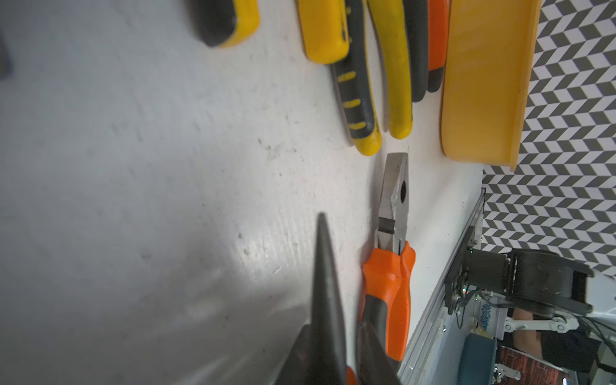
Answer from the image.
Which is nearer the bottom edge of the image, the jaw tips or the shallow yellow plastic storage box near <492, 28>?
The jaw tips

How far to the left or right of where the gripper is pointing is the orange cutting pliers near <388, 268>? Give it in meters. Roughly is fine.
Right 0.04 m

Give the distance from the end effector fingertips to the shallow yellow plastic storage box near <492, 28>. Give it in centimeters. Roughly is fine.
Roughly 25 cm

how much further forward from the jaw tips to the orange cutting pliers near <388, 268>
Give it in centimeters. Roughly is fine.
Roughly 4 cm

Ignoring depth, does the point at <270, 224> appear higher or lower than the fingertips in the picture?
Higher

